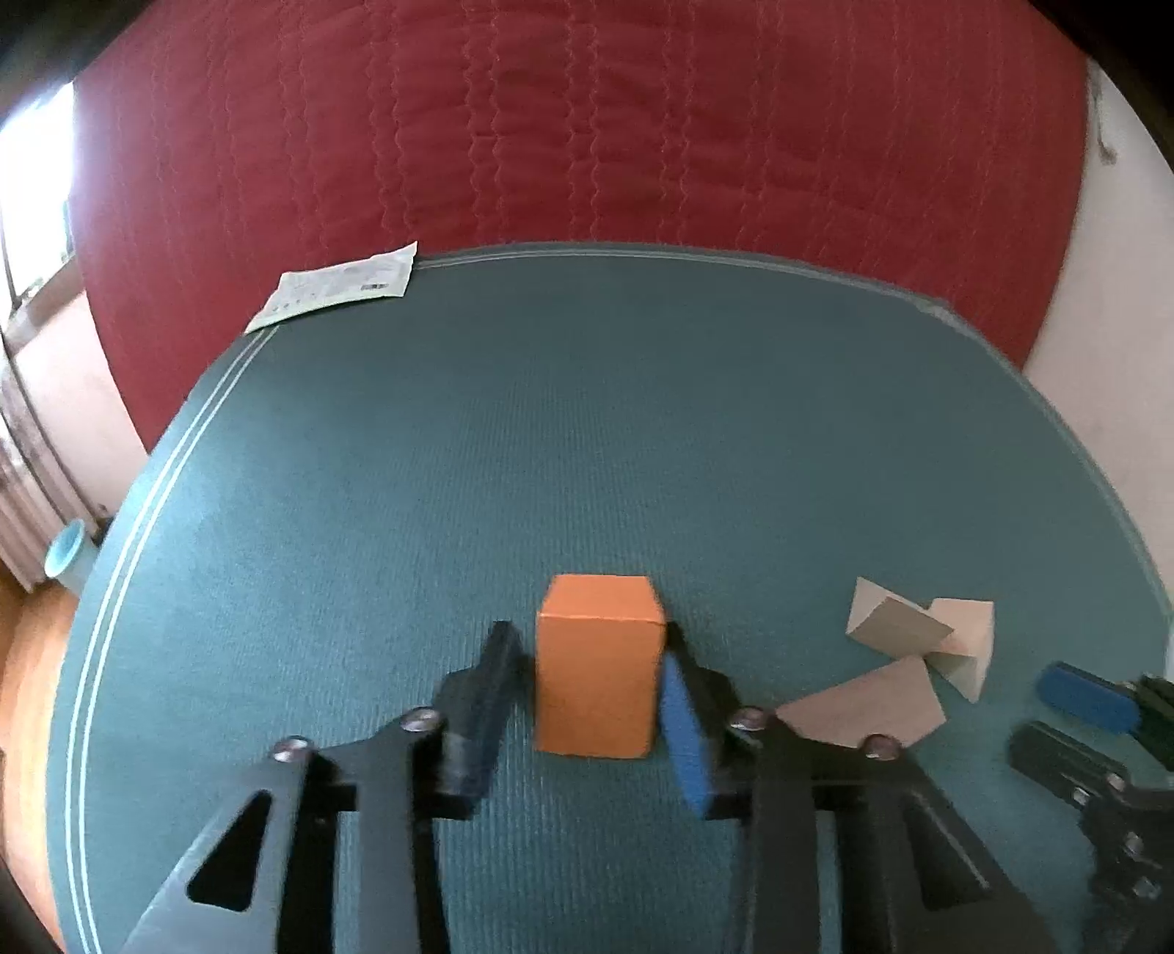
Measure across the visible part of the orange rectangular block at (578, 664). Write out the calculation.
Physical span ~ 2.9 cm
Endpoints: (535, 663), (658, 668)
Apparent span = sqrt((658 - 535)**2 + (668 - 663)**2) = 123 px
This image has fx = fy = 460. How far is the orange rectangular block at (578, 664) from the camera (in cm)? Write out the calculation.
Distance = focal length * physical span / apparent span = 460 * 2.9 / 123 = 10.8 cm
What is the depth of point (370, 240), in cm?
38.5
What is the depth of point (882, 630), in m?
0.119
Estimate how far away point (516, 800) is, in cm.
9.9
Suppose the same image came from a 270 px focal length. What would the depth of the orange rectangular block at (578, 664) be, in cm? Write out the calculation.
Distance = focal length * physical span / apparent span = 270 * 2.9 / 123 = 6.4 cm
